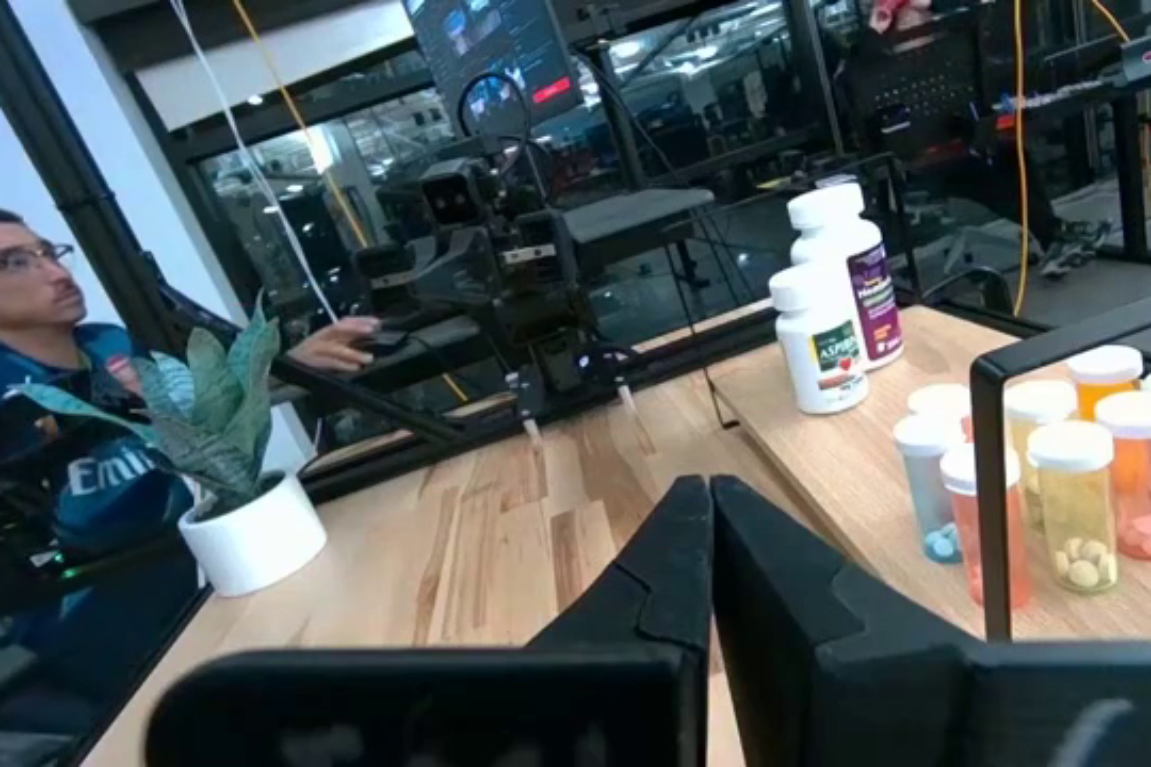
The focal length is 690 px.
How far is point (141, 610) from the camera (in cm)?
70.4
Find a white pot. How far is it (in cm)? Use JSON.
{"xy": [250, 544], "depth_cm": 56.9}
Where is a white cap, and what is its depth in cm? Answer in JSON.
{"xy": [1071, 446], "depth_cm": 24.4}
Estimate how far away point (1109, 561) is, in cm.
25.6
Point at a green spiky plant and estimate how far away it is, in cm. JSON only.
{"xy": [207, 429], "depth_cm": 55.5}
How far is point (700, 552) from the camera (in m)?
0.076
